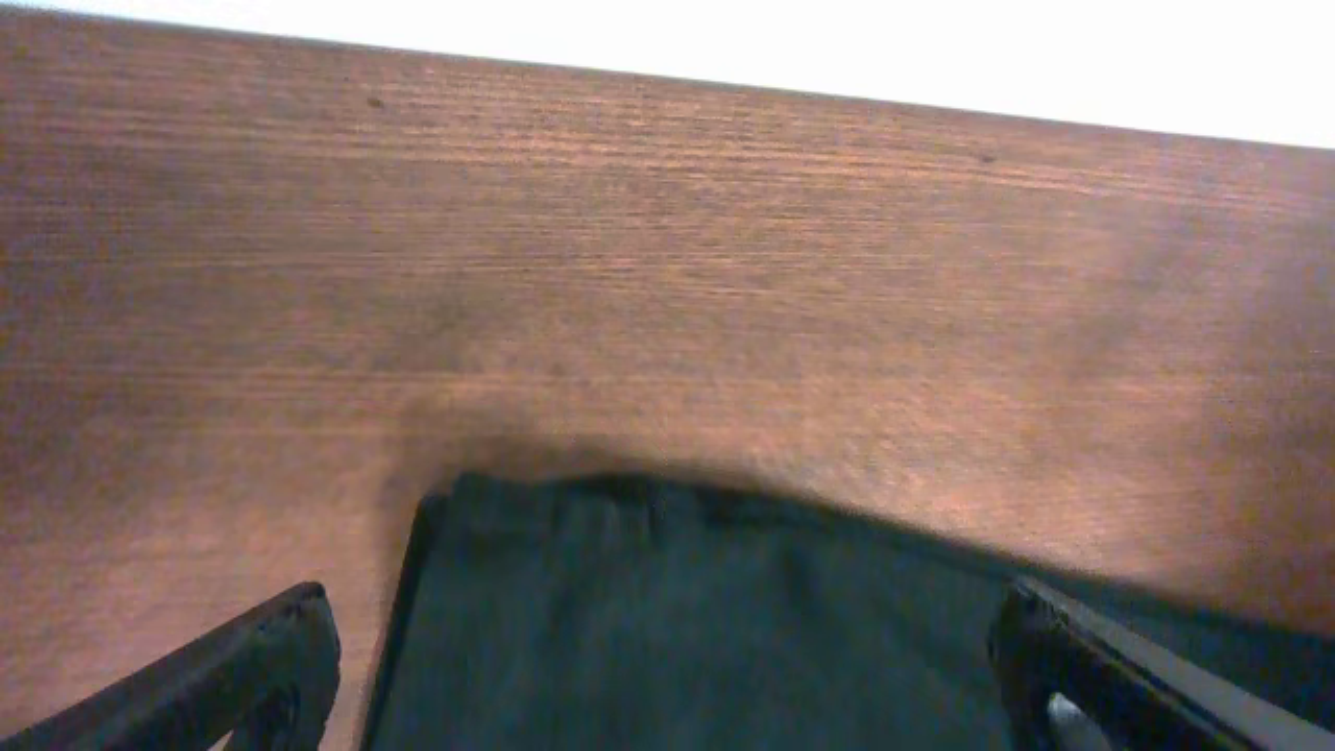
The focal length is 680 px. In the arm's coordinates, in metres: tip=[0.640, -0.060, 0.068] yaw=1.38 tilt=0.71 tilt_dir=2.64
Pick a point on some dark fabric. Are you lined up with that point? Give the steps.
Dark fabric: pixel (637, 612)
Where the gripper would land if it went straight down: (589, 577)
Gap right in the picture ≈ 0.012 m
Gap up in the picture ≈ -0.008 m
Picture right, in the arm's axes = (cos(yaw), sin(yaw)) = (cos(1.38), sin(1.38)) = (0.190, 0.982)
Picture up, in the arm's axes = (-sin(yaw), cos(yaw)) = (-0.982, 0.190)
Move = gap right · picture right + gap up · picture up = 0.012 · (0.190, 0.982) + (-0.008) · (-0.982, 0.190) = (0.010, 0.010) m
Goal = tip + move = (0.640, -0.060) + (0.010, 0.010) = (0.650, -0.050) m
Length of the move = √(0.010² + 0.010²) = 0.014 m
Lined up (within 0.02 m)? 0.014 < 0.02, so yes
